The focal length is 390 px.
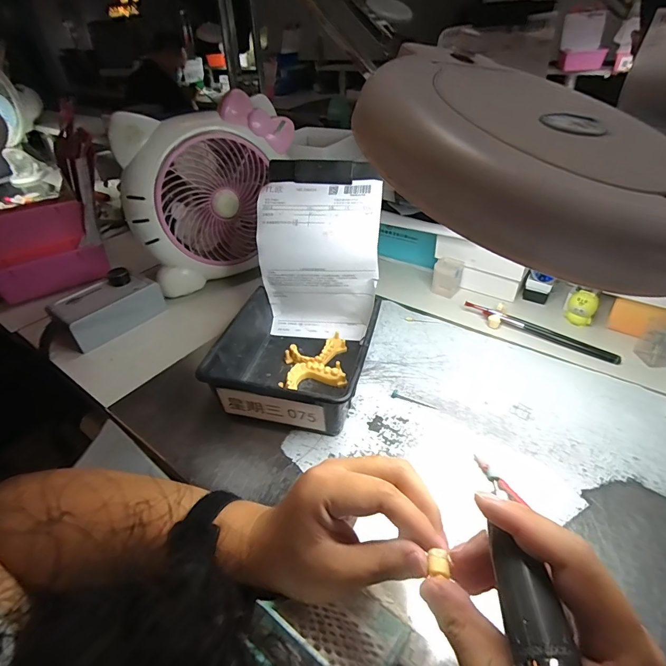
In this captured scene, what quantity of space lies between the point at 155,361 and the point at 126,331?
0.213 feet

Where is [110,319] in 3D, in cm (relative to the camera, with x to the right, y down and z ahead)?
(-30.7, -1.9, 54.5)

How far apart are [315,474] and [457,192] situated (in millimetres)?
181

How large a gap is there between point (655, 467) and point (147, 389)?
1.756 feet

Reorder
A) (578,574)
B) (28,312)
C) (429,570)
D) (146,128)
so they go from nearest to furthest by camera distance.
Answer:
(578,574), (429,570), (146,128), (28,312)

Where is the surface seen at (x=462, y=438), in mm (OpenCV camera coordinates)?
(128, 105, 391)

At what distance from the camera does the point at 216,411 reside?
44.3cm

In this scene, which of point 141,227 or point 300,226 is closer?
point 300,226

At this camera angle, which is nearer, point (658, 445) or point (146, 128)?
point (658, 445)

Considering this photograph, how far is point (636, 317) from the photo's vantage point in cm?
49.7

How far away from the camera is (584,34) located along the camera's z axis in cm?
168.4

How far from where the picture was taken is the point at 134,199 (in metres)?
0.535

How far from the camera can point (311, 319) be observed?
0.533 m

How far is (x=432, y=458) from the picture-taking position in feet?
1.241

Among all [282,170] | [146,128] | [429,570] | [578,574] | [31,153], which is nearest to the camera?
[578,574]

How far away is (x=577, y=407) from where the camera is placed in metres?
0.417

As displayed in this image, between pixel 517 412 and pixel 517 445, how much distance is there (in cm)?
4.1

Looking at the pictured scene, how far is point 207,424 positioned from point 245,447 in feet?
0.189

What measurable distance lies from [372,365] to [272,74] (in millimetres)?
2611

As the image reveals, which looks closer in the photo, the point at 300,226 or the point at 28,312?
the point at 300,226

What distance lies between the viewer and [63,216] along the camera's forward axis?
0.598 m

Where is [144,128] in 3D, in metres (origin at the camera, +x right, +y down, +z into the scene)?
(-0.255, -0.277, 0.534)

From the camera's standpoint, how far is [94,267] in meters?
0.691
